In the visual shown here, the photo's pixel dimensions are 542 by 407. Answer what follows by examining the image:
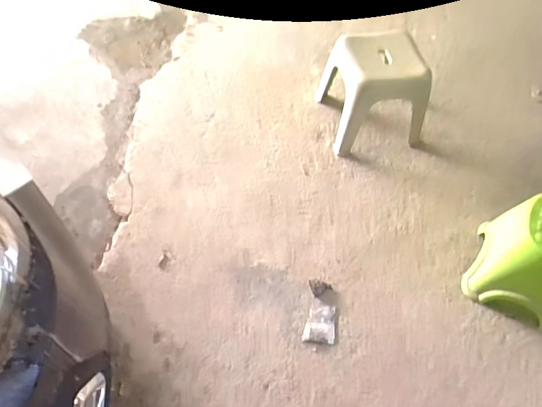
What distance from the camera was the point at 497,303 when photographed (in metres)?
1.32

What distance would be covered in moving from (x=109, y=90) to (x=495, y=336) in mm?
1645

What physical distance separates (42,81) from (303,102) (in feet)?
3.53

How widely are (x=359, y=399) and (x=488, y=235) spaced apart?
62.0 centimetres

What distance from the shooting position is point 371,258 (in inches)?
56.59

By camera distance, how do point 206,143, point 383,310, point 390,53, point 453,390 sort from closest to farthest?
point 453,390 → point 383,310 → point 390,53 → point 206,143

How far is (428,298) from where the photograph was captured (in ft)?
4.48

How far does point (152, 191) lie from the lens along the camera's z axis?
153.6 centimetres

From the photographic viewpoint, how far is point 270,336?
4.204 feet

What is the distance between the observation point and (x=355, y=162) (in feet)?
5.39

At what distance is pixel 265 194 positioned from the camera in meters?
1.56

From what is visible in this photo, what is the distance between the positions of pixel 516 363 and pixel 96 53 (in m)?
1.96

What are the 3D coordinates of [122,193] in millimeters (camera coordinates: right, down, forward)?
(-498, -33, 1539)

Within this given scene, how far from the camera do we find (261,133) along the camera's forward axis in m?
1.71

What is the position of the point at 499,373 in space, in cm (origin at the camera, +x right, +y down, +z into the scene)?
(62.0, 46.0, 124.9)

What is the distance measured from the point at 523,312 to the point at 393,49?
892 mm

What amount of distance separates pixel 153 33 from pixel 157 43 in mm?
68

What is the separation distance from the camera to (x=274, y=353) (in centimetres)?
125.2

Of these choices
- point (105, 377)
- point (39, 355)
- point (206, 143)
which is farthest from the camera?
point (206, 143)

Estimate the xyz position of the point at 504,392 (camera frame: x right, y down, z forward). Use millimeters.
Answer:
(621, 503, 1222)

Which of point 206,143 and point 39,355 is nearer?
point 39,355

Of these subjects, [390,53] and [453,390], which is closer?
[453,390]

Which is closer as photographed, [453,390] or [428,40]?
[453,390]
